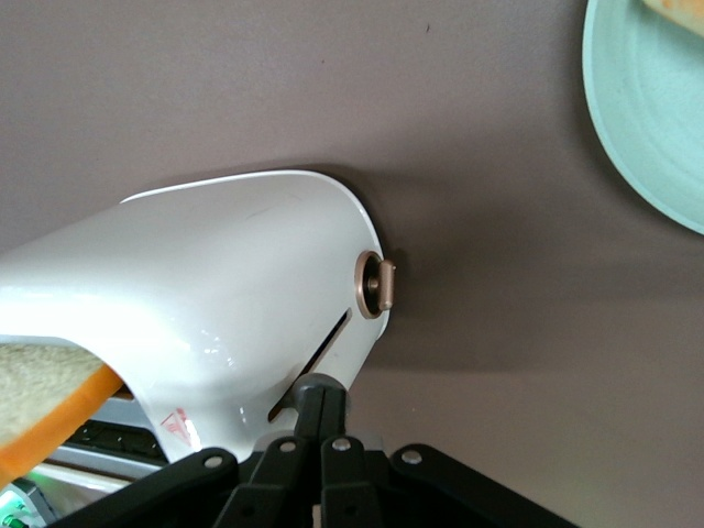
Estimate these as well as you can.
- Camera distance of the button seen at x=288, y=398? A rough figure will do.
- 164 millimetres
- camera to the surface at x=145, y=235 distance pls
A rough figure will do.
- 182 millimetres
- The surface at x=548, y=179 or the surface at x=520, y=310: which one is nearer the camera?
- the surface at x=548, y=179
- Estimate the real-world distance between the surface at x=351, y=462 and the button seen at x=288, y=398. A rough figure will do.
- 67 millimetres
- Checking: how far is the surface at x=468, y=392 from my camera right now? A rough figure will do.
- 308 millimetres
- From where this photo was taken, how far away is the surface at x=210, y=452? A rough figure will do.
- 108 millimetres
